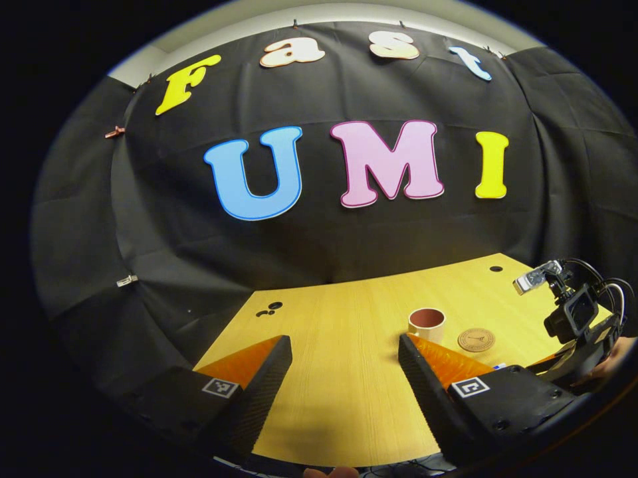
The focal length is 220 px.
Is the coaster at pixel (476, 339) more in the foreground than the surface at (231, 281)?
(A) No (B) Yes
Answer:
B
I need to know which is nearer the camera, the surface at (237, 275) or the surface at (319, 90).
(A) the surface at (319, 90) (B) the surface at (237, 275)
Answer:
A
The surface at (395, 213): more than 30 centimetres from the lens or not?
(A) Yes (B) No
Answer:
A
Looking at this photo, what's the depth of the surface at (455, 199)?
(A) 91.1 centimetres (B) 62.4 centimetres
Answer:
B
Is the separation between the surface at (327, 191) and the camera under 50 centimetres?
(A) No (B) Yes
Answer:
A
